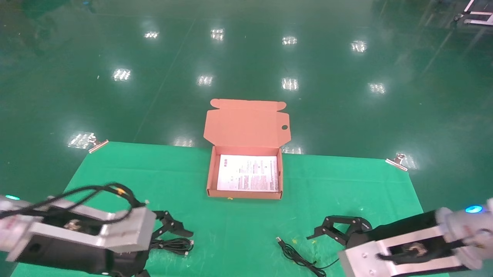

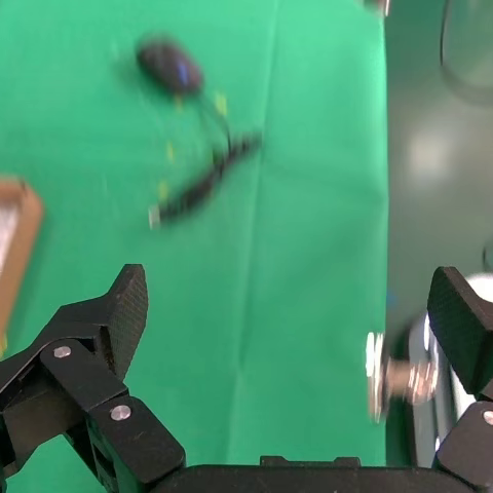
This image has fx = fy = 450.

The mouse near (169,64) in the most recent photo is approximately 58 millimeters in width.
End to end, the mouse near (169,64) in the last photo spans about 93 millimeters.
